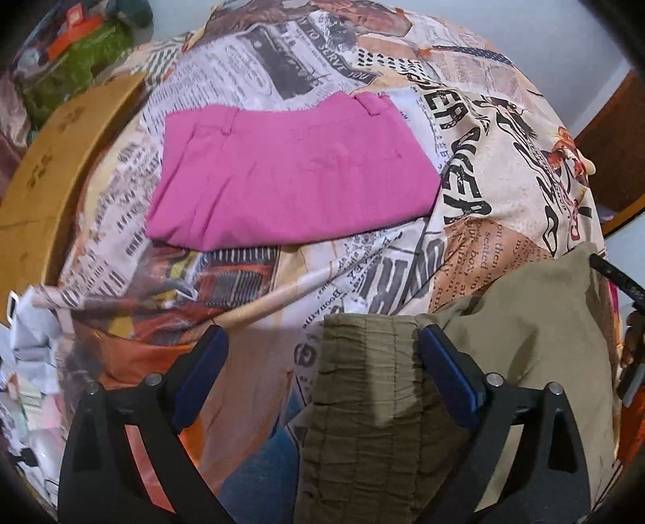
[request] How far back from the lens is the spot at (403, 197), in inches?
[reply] Estimated at 6.9 inches.
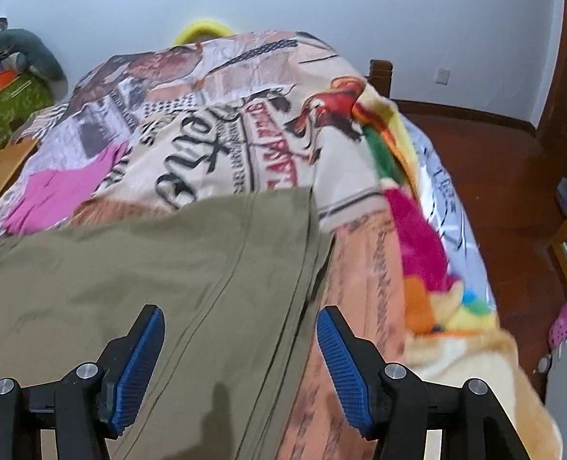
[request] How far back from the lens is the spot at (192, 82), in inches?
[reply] Estimated at 22.9 inches.
